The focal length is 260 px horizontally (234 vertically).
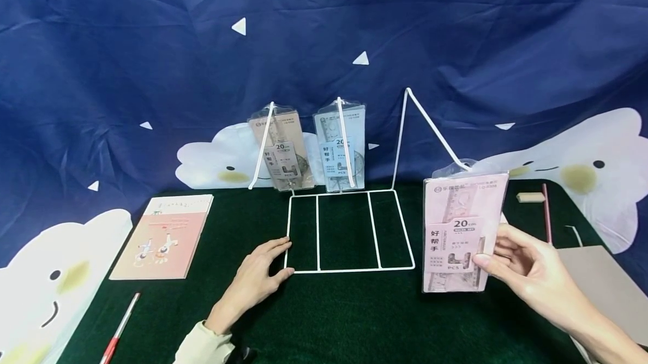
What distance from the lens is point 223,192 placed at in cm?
71.5

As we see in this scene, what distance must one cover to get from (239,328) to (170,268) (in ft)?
0.71

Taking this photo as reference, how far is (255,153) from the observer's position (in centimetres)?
53.4

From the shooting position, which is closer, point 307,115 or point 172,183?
point 307,115

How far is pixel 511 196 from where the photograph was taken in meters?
0.60

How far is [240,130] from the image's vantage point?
1.570 ft

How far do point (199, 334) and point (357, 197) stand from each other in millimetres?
425

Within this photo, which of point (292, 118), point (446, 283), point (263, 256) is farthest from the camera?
point (263, 256)

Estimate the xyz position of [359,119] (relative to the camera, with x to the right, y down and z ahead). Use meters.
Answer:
(0.060, -0.118, 0.446)

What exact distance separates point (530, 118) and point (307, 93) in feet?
1.17

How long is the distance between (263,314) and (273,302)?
27 millimetres

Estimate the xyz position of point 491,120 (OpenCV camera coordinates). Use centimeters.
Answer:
(27.6, -11.3, 44.0)

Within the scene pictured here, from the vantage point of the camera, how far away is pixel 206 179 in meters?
0.66

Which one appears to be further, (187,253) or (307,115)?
(187,253)

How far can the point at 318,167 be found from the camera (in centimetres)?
61.6

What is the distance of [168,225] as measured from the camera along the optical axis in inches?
24.91

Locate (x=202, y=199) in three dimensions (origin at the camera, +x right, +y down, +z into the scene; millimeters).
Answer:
(-324, 51, 688)

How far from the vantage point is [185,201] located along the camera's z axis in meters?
0.69

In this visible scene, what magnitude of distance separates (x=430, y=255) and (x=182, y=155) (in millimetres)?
548

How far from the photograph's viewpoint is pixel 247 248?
57.6 centimetres

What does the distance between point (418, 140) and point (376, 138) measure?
3.28 inches

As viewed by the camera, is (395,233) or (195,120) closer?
(195,120)

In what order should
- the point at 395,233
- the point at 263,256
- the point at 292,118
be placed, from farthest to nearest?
1. the point at 395,233
2. the point at 263,256
3. the point at 292,118
